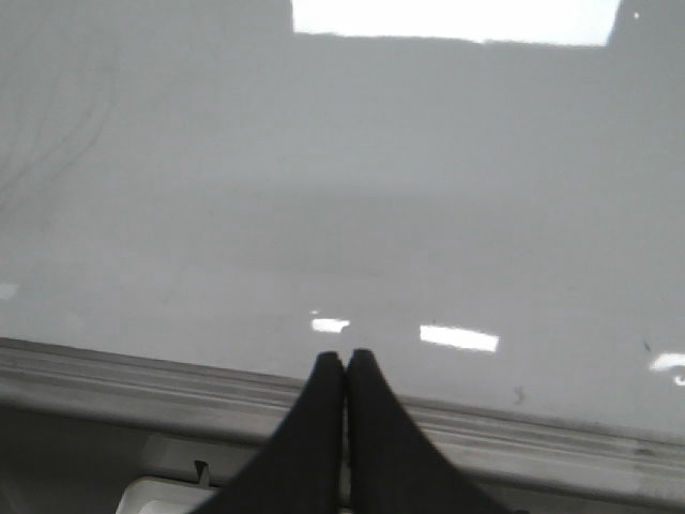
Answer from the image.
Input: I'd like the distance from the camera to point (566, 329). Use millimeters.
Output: 158 millimetres
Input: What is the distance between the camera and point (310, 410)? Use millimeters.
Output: 86 millimetres
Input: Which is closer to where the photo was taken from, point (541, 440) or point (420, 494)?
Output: point (420, 494)
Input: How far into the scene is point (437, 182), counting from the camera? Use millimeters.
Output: 163 millimetres
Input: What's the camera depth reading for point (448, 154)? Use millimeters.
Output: 163 millimetres
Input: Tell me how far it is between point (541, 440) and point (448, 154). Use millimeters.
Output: 89 millimetres
